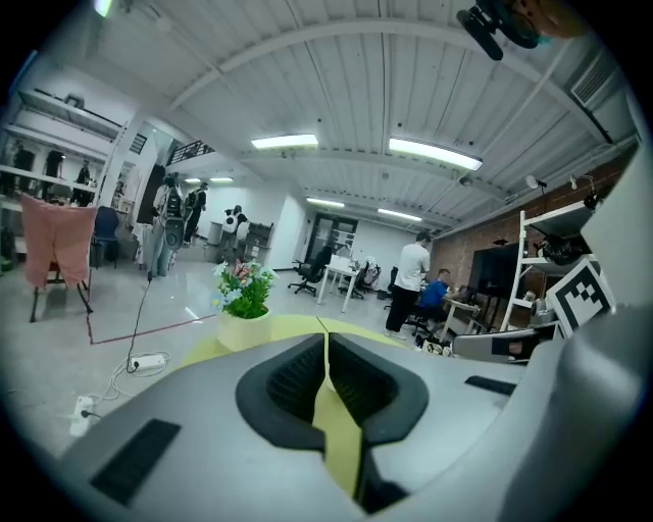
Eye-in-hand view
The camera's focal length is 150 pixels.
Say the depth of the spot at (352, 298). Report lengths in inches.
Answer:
158.0 in
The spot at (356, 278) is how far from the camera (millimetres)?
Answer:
4234 mm
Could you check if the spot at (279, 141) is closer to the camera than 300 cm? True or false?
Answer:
True
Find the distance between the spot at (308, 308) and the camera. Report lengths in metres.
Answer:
2.674 m
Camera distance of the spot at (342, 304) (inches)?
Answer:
132.2 in
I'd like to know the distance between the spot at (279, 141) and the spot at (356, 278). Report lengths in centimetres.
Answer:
364.6 cm
